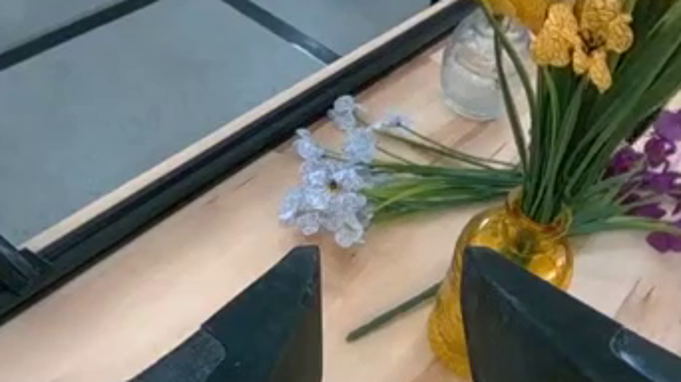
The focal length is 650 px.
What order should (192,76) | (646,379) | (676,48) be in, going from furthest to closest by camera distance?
(192,76) > (676,48) > (646,379)

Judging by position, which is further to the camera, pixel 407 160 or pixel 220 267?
pixel 407 160

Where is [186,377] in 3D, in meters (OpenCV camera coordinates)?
(-0.015, 0.018, 0.064)

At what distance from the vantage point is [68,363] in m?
0.365

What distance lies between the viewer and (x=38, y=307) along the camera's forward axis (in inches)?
15.10

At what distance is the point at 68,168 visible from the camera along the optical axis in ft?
4.863

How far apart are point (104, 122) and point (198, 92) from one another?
256 millimetres

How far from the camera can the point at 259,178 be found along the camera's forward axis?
1.557 feet

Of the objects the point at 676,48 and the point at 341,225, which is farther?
the point at 341,225

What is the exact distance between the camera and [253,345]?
0.071 metres

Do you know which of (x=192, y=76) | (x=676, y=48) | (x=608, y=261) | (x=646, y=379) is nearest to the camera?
(x=646, y=379)

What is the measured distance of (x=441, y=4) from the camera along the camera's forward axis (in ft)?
2.123

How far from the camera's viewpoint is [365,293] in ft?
1.381

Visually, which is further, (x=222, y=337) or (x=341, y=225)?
(x=341, y=225)

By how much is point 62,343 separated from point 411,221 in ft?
0.787

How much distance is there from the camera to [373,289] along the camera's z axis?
1.392ft

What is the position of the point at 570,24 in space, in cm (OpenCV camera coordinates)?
(7.6, -5.5, 21.2)

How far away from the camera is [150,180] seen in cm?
44.3

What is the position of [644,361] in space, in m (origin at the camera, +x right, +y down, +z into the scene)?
(0.032, 0.018, 0.068)

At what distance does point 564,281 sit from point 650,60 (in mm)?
132

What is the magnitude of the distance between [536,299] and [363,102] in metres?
0.474

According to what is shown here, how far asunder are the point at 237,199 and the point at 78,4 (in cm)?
172.4

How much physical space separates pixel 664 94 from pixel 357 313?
0.769 ft
